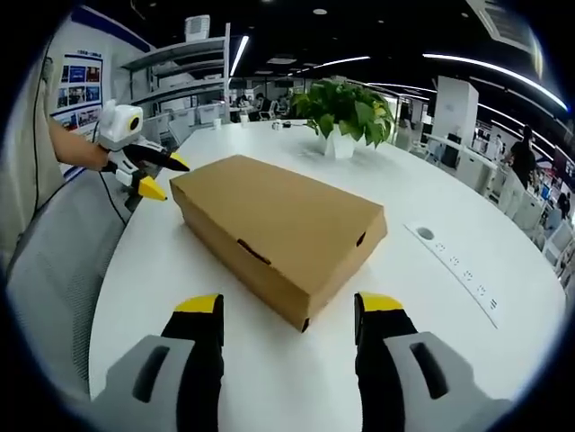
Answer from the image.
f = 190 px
### Given 8.9 in, is the spot at pixel (390,229) nearer the camera than that? (Y/N)
N

### Which is at less depth: the spot at pixel (348,175) or the spot at pixel (234,337)? Reply in plain English.
The spot at pixel (234,337), by the look of it.

### What's the z-distance of the spot at pixel (339,357) from the camera in inches? Reply in plain English.
Depth: 5.7 in.

